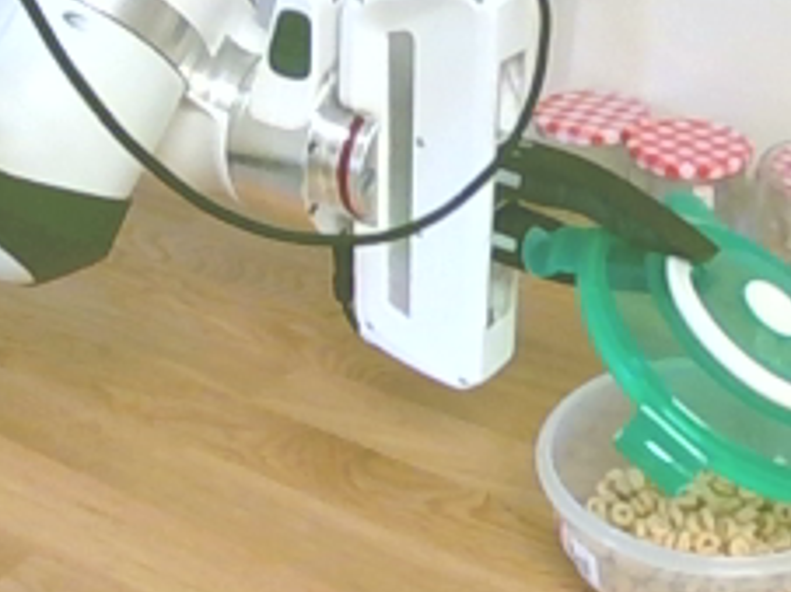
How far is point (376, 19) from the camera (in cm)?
57.3
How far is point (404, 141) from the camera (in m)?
0.60
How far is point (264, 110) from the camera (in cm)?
60.3
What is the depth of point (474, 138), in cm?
57.8
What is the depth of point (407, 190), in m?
0.61
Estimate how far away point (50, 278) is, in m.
0.57
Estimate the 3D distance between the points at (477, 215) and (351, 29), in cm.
9.6
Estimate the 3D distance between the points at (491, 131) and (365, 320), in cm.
13.1
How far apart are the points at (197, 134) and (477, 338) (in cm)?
16.1
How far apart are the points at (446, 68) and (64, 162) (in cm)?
16.0
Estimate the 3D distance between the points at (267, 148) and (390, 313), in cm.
9.9
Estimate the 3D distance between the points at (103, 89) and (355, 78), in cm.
10.5
